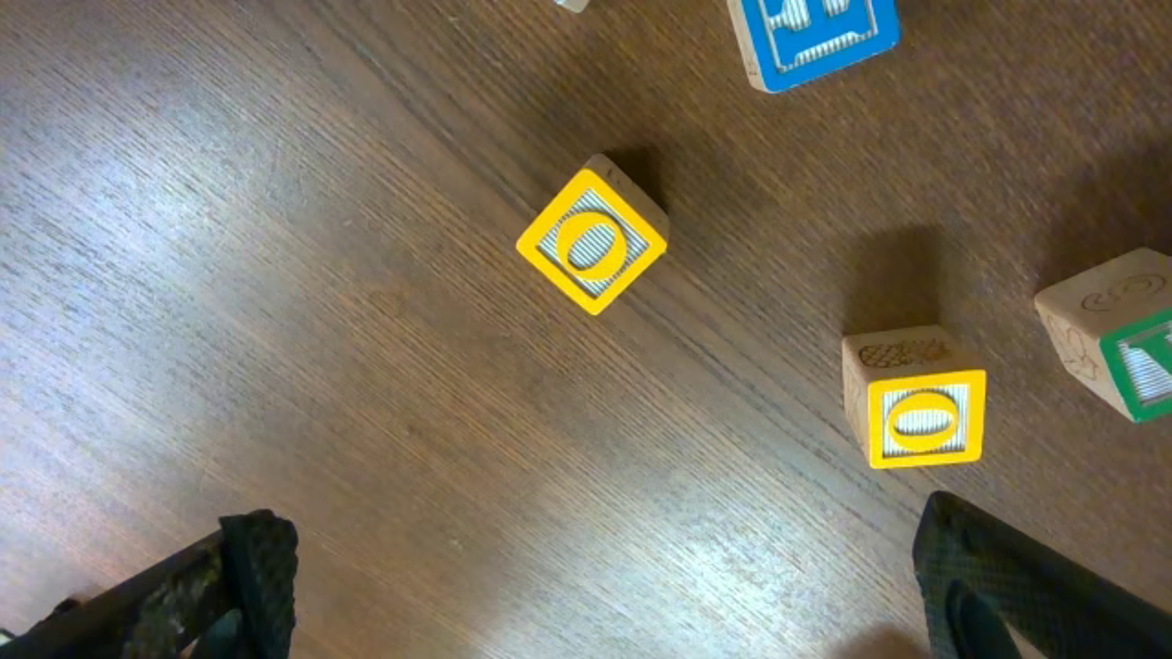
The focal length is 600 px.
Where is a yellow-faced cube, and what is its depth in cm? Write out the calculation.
Location: (592, 240)
Edge pixels: (556, 198), (638, 274)
Apparent size = √((638 - 556)² + (274 - 198)²) = 112 px
Actual size ≈ 3.0 cm
Distance = focal length · actual size / apparent size = 600 · 3.0 / 112 = 16.1 cm
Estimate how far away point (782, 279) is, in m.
0.187
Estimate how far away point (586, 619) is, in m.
0.260
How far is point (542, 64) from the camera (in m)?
0.172
